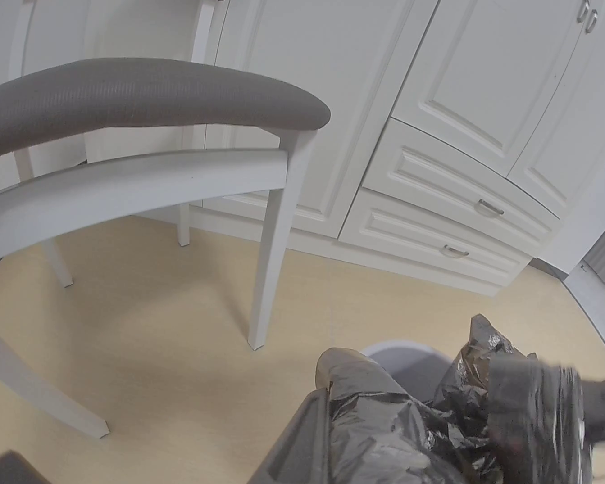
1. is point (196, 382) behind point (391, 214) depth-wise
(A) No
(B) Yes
A
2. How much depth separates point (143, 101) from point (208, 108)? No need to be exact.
1 in
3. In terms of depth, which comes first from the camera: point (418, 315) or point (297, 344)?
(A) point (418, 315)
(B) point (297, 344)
B
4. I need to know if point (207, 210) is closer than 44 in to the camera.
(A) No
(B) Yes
B
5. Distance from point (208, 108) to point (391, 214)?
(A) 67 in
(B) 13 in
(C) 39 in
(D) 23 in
D
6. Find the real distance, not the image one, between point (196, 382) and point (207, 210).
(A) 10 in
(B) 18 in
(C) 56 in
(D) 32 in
B
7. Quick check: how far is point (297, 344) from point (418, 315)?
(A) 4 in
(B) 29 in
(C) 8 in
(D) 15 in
D
